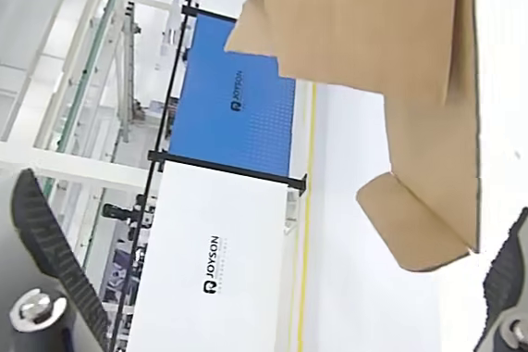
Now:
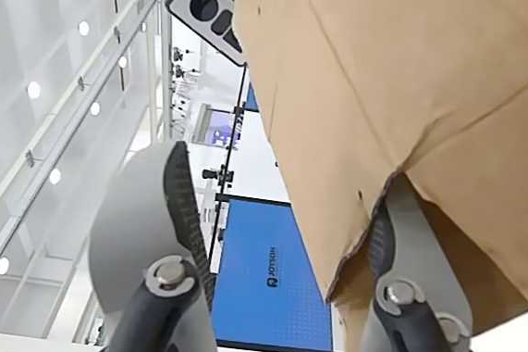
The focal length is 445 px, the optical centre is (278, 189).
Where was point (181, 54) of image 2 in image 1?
out of view
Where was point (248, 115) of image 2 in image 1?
out of view
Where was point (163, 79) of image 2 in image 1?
out of view
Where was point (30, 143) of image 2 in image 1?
out of view
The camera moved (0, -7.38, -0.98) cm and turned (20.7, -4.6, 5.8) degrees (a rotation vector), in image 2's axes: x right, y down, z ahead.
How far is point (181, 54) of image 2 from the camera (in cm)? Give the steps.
Same point in image 1: out of view, so can't triangulate
Estimated depth ~ 706.8 cm
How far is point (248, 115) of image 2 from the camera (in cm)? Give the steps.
Same point in image 1: out of view, so can't triangulate
Estimated depth ~ 497.1 cm
